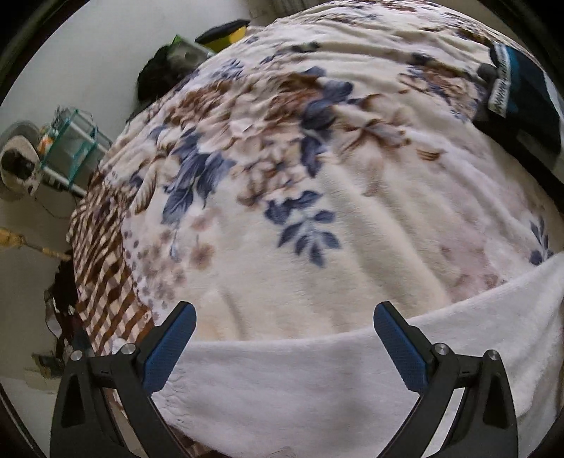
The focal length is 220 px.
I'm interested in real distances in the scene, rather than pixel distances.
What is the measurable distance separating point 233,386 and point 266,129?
22.1 cm

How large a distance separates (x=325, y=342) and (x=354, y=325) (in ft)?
0.066

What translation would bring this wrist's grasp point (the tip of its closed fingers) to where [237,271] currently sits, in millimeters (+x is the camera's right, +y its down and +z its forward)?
(-32, -11, 20)

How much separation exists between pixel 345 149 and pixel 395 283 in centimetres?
11.2

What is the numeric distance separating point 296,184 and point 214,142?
0.114m

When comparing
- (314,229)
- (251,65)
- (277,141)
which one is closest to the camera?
(314,229)

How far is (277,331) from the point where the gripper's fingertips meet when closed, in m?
0.025

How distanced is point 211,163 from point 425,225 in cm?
19.4

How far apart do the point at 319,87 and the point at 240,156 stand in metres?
0.124

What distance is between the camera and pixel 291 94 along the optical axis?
0.204 m

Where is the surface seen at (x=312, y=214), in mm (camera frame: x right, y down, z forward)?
(21, -17, 152)

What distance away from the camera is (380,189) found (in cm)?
13.9

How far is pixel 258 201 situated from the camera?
169 millimetres

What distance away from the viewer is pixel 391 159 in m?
0.145

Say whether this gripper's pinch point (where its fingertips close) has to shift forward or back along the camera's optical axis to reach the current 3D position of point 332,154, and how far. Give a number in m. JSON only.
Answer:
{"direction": "forward", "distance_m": 0.033}

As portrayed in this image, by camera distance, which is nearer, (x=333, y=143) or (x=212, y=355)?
(x=212, y=355)

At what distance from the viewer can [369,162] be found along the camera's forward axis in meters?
0.150

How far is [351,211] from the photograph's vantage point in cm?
14.0

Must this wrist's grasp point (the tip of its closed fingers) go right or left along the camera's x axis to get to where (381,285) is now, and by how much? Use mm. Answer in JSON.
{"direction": "right", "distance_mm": 60}

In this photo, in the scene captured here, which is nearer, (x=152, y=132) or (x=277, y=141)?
(x=277, y=141)

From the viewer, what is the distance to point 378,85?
17.8cm

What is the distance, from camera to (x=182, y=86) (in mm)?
330

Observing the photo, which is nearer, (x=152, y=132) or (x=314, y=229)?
(x=314, y=229)

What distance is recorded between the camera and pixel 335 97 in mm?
186

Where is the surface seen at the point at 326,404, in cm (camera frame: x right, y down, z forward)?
(2.6, 9.9, 9.9)

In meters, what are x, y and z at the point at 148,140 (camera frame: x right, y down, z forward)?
(-0.210, -0.154, 0.264)

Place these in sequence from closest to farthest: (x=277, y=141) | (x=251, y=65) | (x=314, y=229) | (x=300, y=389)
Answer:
(x=300, y=389), (x=314, y=229), (x=277, y=141), (x=251, y=65)
